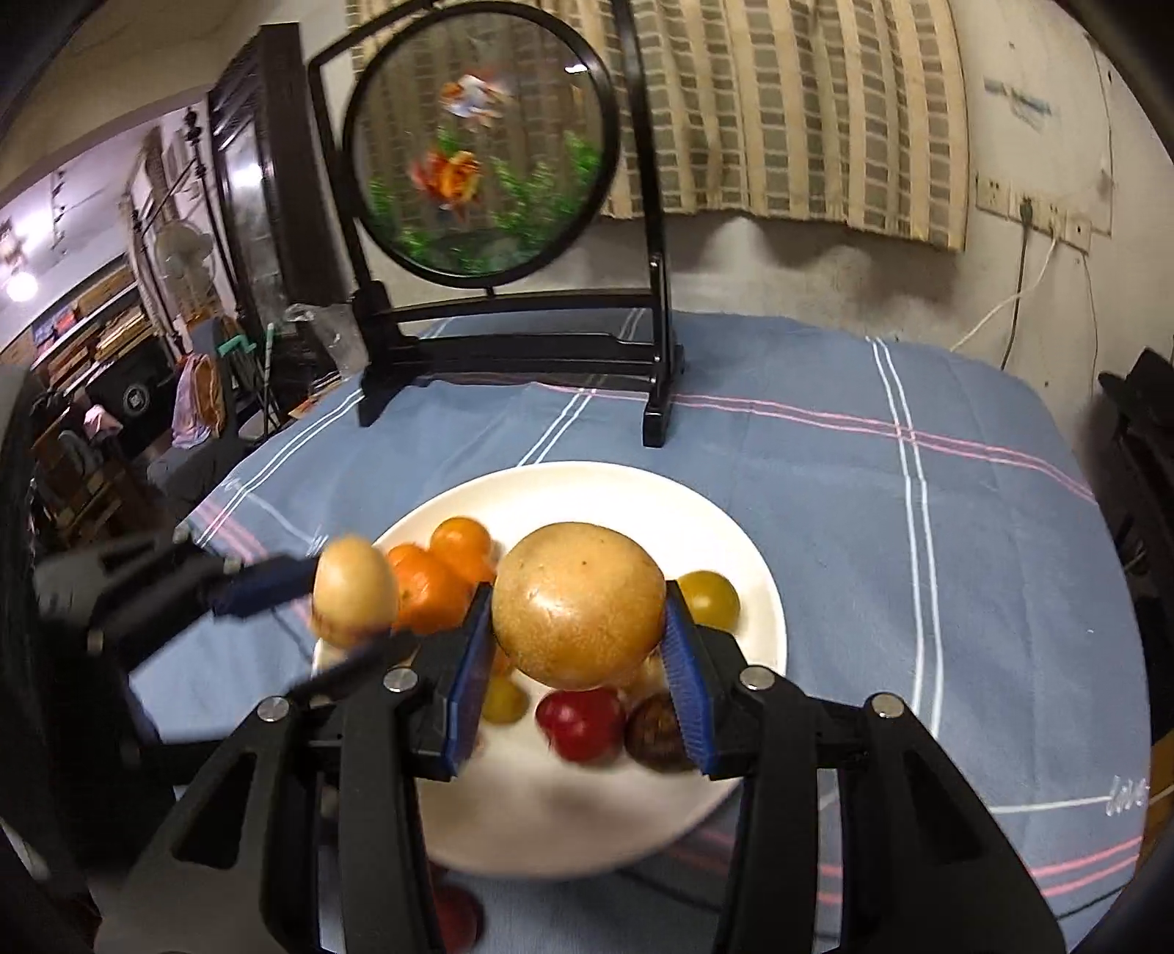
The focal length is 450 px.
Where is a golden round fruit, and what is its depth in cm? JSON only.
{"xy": [577, 591], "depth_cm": 9.9}
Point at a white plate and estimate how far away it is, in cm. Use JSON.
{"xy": [523, 813], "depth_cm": 16.4}
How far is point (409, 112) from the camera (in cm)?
29.7
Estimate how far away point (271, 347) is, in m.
1.408
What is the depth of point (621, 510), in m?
0.289
